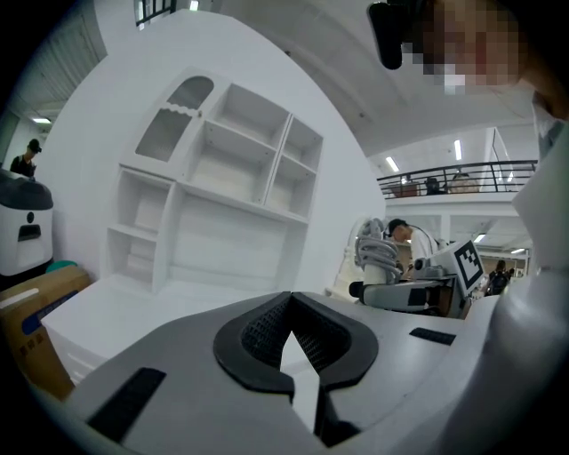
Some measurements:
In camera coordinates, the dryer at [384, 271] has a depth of 151 mm.
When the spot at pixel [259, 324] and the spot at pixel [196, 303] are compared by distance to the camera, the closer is the spot at pixel [259, 324].
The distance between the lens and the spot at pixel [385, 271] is 150 mm.
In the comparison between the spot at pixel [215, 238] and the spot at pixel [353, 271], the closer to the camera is the spot at pixel [215, 238].
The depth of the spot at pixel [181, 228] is 636 mm.
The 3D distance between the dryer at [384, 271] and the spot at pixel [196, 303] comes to 688 mm.
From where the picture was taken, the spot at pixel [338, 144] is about 1244 mm away.
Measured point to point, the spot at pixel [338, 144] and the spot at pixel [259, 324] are 1603 mm apart.
